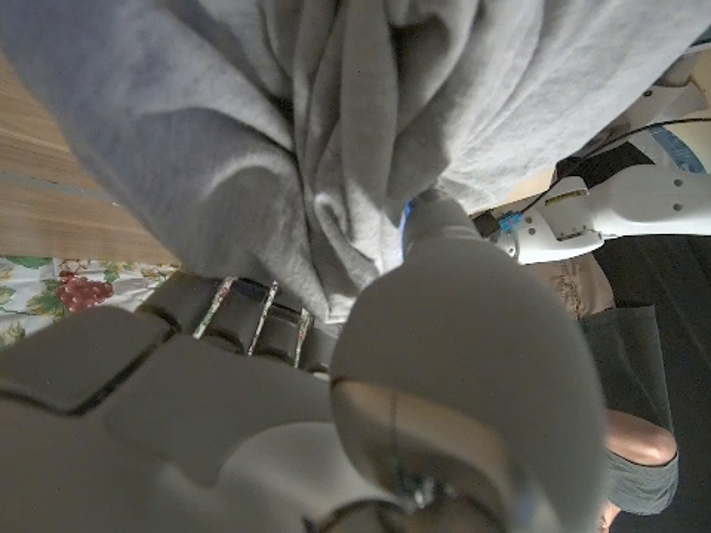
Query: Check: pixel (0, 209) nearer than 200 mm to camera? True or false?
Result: false
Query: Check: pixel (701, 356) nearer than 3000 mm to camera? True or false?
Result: true
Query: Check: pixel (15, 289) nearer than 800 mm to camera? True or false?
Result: true
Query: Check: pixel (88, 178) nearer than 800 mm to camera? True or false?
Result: true
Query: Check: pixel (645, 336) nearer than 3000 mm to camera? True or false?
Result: true
